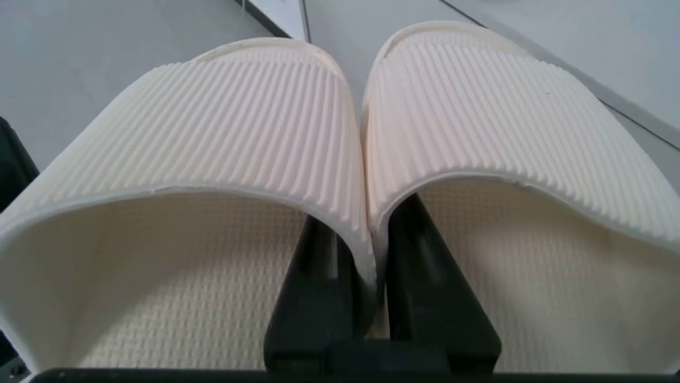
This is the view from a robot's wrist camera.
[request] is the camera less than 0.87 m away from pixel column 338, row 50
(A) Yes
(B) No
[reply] (A)
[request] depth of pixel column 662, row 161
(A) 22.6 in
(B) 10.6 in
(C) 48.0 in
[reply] (B)
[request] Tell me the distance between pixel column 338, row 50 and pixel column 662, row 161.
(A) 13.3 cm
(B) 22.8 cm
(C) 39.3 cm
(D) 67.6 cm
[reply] (C)
